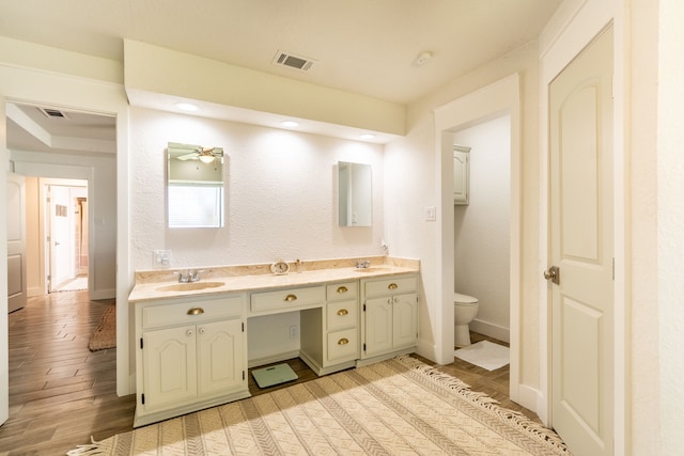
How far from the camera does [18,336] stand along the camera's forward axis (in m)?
3.38

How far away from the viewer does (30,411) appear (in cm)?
201

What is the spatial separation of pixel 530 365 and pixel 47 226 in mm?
7680

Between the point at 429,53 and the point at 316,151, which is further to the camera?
the point at 316,151

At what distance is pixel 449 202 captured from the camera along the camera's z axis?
271 centimetres

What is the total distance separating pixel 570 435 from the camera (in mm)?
1604

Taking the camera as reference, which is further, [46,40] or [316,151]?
[316,151]

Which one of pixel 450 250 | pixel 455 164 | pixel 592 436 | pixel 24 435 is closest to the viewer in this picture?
pixel 592 436

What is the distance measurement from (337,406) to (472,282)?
2290 mm

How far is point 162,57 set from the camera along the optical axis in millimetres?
2068

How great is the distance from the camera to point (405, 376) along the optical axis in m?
2.48

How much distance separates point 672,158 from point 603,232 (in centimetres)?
67

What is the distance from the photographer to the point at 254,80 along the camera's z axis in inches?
93.4

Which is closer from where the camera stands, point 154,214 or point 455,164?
point 154,214

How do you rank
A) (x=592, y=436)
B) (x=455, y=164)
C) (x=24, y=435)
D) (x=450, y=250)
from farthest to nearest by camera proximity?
1. (x=455, y=164)
2. (x=450, y=250)
3. (x=24, y=435)
4. (x=592, y=436)

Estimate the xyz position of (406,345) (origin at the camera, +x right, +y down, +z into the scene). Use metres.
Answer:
(0.61, 1.10, 2.87)

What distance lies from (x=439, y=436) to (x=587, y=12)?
230 cm

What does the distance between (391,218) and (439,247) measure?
722 mm

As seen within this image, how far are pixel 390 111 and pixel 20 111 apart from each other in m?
3.95

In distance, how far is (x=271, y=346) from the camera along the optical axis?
2.76m

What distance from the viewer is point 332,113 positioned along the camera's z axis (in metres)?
2.69

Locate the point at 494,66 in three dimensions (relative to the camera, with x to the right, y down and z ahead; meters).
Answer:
(1.12, -1.19, 2.25)

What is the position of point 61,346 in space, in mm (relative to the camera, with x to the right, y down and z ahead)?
(-2871, 1214, 3131)
